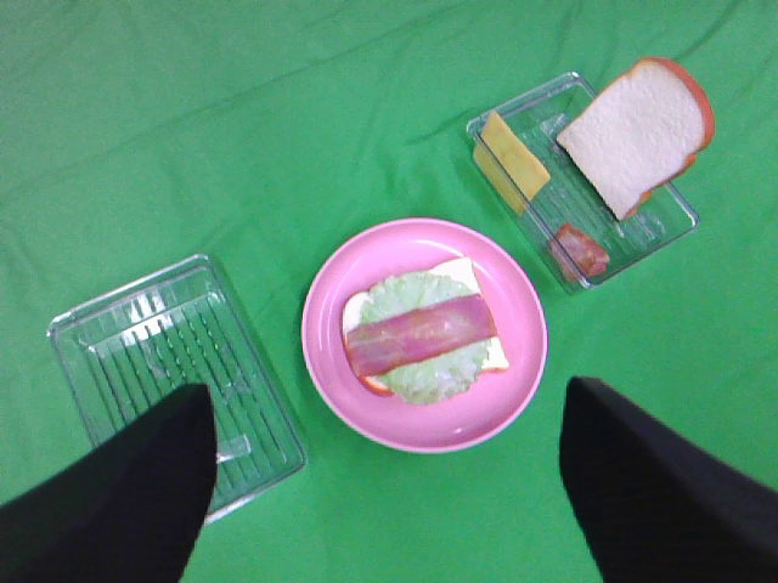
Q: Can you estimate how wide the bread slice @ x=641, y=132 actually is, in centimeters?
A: The width across the bread slice @ x=641, y=132 works out to 13.1 cm.
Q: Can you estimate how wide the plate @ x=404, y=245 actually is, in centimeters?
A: The width across the plate @ x=404, y=245 works out to 20.5 cm.
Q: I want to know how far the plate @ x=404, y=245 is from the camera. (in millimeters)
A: The camera sees the plate @ x=404, y=245 at a depth of 553 mm.
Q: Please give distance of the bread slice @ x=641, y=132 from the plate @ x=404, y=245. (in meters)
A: Measured in 3D, the distance from the bread slice @ x=641, y=132 to the plate @ x=404, y=245 is 0.237 m.
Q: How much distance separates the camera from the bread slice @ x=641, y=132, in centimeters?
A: Looking through the camera, the bread slice @ x=641, y=132 is about 54.6 cm away.
